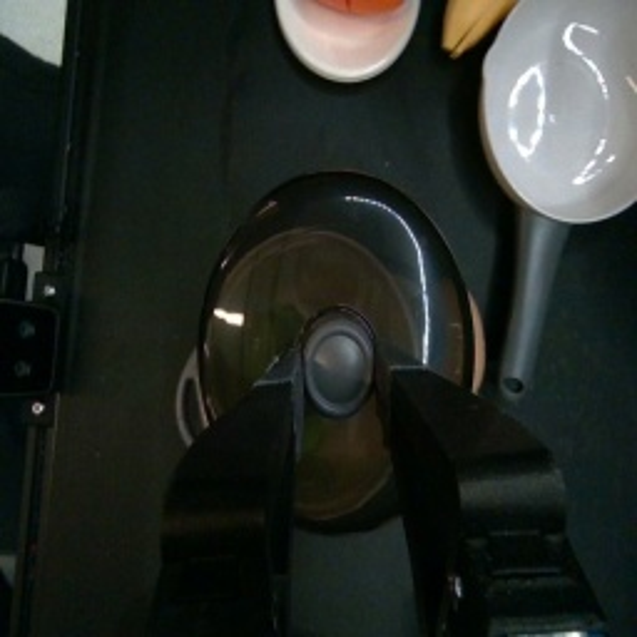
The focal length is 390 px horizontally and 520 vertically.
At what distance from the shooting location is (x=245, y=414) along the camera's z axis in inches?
3.76

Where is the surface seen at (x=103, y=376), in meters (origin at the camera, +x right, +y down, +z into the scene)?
(-0.146, 0.030, 0.261)

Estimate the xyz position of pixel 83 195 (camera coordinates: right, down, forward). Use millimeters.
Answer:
(-164, -63, 268)

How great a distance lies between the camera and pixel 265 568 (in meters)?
0.070

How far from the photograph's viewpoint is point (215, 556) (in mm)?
70

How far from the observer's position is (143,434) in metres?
0.260

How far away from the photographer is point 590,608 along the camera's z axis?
63 millimetres

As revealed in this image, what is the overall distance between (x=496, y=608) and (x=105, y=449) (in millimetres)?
262

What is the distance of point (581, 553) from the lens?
0.833ft

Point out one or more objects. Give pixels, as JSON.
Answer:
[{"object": "glass lid", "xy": [332, 319]}]

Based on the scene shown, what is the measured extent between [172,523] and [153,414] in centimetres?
21.0

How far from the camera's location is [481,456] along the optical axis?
0.075 meters

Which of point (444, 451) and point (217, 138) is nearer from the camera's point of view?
point (444, 451)

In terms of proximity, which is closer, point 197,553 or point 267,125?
point 197,553

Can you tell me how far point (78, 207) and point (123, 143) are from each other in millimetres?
46

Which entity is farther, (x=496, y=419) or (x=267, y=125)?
(x=267, y=125)

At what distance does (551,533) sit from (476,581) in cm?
1.6

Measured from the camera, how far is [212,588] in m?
0.067
